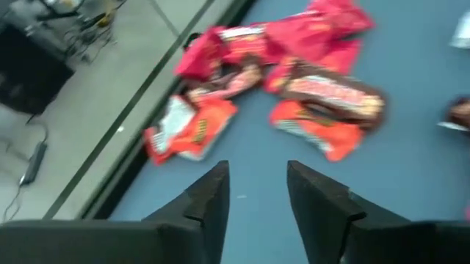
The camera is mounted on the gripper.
For the fingers to line up with the orange-red candy packet at column 336, row 136, the hand should shift 7.0 cm right.
Moving straight along its axis, the tool tip reaches the level of the orange-red candy packet at column 336, row 136 after 8.4 cm.
